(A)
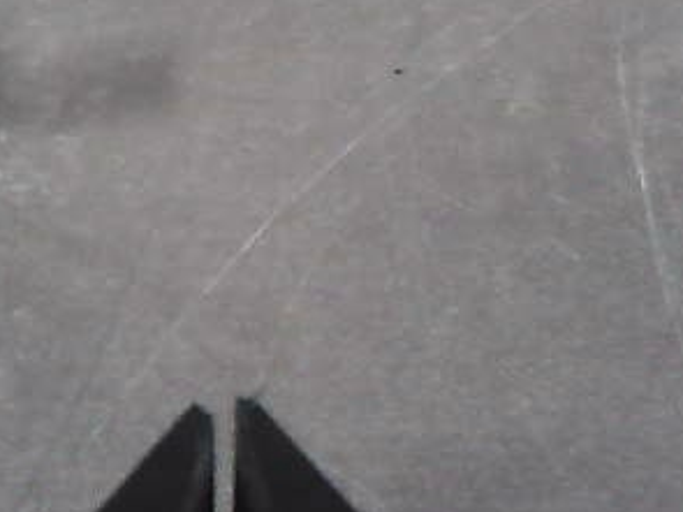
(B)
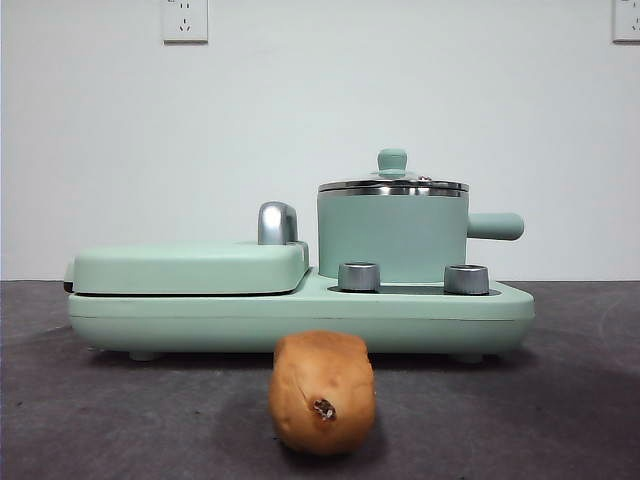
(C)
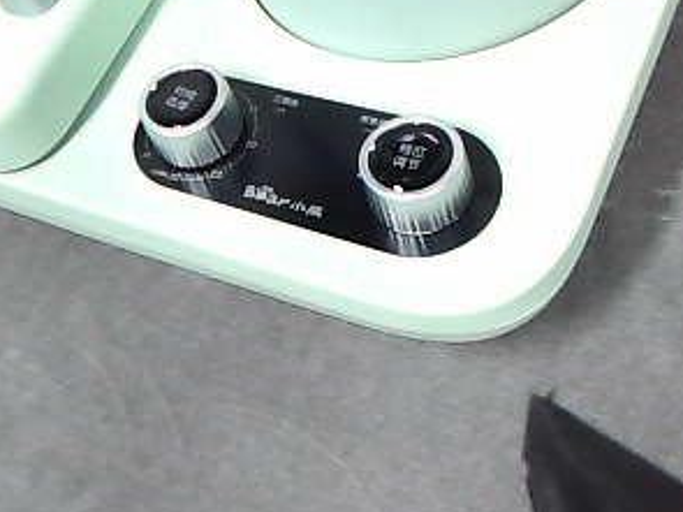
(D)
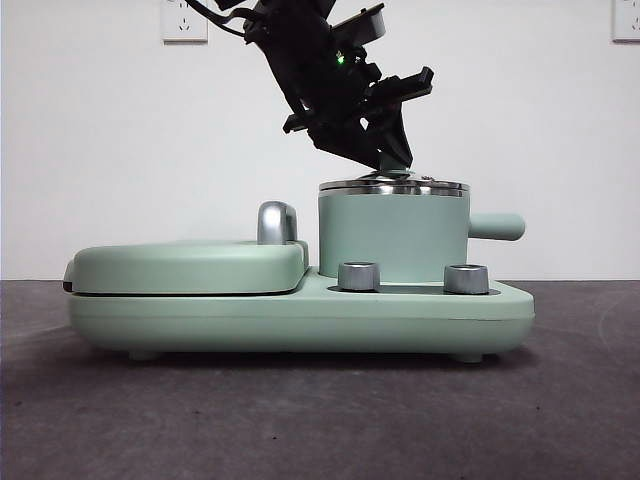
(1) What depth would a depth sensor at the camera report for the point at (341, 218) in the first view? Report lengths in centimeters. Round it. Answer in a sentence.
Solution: Its depth is about 36 centimetres.
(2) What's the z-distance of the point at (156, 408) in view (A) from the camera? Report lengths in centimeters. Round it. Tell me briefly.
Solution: Close to 29 centimetres.
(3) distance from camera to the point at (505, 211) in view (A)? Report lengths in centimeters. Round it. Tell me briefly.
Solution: Looks like 37 centimetres.
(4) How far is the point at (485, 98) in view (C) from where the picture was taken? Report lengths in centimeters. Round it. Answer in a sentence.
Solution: I'd estimate 35 centimetres.
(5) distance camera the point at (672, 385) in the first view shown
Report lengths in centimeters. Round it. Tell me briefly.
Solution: 31 centimetres from the camera.
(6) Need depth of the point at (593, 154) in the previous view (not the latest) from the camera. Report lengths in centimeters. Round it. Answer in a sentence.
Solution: It's roughly 34 centimetres from the lens.
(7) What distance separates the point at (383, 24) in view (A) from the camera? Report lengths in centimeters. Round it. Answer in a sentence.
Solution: That's 49 centimetres.
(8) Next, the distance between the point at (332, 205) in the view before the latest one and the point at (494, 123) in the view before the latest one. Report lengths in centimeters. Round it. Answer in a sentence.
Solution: They're about 6 centimetres apart.
